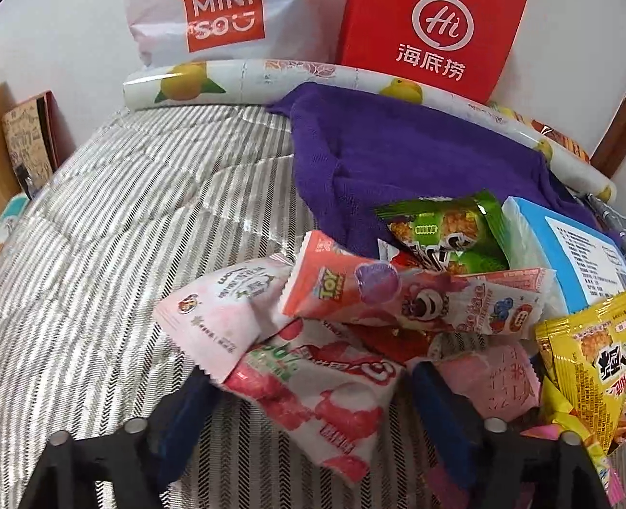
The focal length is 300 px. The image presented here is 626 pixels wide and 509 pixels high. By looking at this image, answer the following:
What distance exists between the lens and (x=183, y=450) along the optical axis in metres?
0.067

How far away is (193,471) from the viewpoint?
84 mm

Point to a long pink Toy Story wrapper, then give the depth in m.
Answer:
(411,290), 0.104 m

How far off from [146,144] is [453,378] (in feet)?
0.979

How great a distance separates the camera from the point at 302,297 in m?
0.113

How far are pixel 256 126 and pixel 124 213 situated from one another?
15.8 cm

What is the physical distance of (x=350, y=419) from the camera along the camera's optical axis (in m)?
0.087

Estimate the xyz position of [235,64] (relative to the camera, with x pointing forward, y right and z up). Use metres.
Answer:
(0.270, -0.084, 0.213)

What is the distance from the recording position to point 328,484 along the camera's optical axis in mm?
88

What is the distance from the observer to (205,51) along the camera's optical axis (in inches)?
10.49

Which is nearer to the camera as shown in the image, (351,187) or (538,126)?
(351,187)

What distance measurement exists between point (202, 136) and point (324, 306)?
0.730ft

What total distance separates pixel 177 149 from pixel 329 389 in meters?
0.236

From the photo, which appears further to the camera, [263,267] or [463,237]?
[263,267]

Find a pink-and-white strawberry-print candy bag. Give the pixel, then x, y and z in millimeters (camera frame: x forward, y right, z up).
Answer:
(320,400), at (91, 3, -49)

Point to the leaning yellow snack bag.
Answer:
(599, 362)

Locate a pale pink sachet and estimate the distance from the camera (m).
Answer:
[224,314], 0.112 m

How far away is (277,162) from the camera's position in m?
0.232

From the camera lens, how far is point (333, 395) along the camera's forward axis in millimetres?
93

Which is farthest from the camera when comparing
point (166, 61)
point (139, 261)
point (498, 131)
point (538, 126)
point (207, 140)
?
point (538, 126)

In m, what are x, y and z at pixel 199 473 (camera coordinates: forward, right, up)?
(0.084, -0.044, -0.082)
